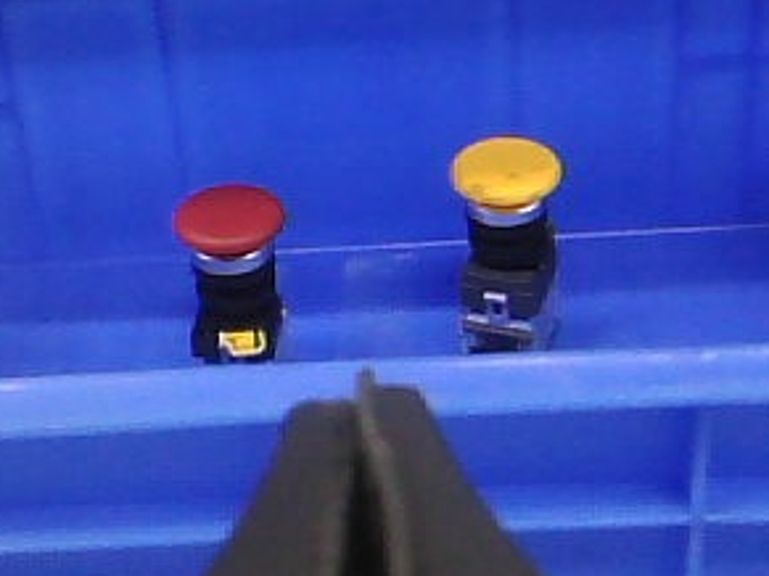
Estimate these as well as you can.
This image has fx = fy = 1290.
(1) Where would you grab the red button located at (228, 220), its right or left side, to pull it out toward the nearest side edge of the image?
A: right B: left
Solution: B
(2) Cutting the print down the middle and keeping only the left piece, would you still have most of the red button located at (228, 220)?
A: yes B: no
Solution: A
